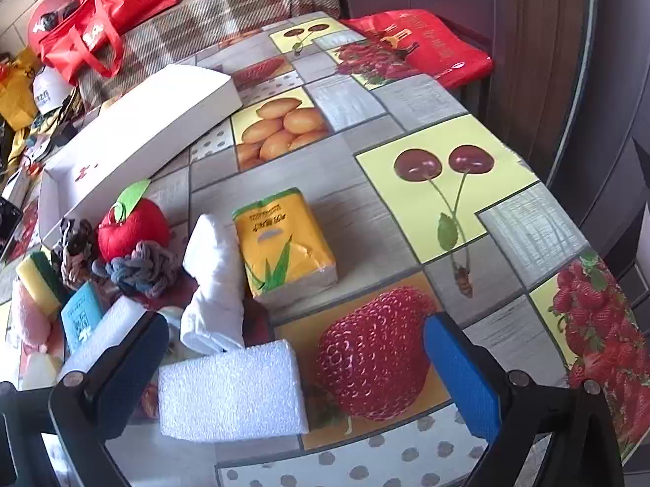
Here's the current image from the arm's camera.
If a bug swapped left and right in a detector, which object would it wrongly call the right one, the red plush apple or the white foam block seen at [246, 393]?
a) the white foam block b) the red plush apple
b
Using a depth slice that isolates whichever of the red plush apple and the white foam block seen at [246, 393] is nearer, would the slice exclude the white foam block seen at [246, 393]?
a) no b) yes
a
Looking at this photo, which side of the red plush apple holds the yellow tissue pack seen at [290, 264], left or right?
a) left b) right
b
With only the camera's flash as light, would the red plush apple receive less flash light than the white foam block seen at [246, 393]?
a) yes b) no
a
